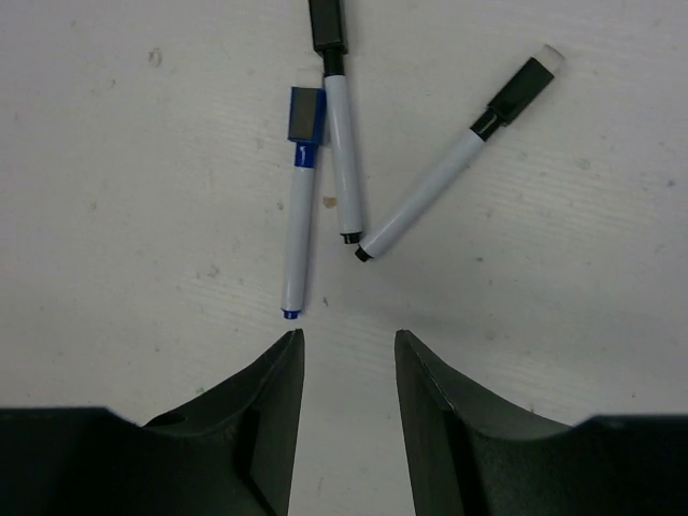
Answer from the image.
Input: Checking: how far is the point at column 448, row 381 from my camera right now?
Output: Depth: 9.3 cm.
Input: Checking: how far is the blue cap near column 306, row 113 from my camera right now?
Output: Depth: 17.6 cm.
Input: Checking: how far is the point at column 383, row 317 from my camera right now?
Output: Depth: 19.9 cm.
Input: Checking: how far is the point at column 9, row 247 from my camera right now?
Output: Depth: 23.5 cm.
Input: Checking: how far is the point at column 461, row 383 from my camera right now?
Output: Depth: 9.2 cm.
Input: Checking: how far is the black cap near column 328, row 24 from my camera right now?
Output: Depth: 16.8 cm.
